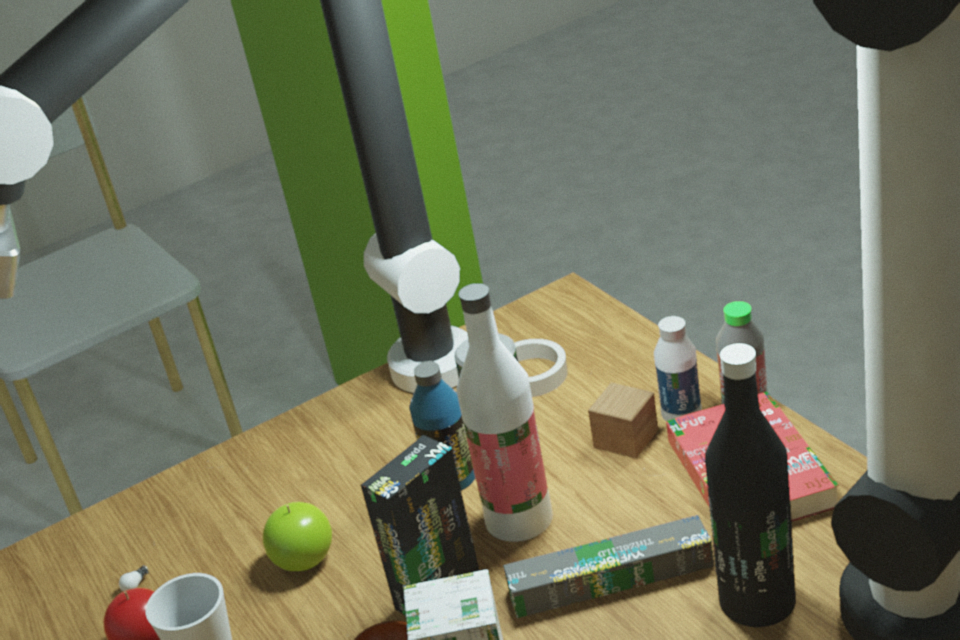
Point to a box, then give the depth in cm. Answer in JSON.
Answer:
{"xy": [608, 566], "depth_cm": 139.7}

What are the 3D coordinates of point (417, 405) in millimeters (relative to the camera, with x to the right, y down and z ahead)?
(-70, 96, 1539)

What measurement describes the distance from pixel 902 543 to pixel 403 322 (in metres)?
0.735

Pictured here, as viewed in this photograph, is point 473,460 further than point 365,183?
No

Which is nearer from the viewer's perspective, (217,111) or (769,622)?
(769,622)

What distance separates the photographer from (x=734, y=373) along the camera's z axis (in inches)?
47.60

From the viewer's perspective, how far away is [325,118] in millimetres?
2578

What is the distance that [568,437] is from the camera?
1643mm

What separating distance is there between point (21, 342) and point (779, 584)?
1.899 m

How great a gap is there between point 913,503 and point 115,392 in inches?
100.96

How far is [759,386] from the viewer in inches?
63.09

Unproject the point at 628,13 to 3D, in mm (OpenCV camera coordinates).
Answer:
(533, -1101, 4947)

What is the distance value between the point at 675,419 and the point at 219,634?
1.857 feet

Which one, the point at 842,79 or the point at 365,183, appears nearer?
the point at 365,183

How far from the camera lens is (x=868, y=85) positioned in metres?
1.015

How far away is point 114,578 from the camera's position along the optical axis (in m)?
1.566

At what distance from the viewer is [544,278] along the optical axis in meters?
3.526

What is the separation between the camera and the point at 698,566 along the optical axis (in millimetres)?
1418
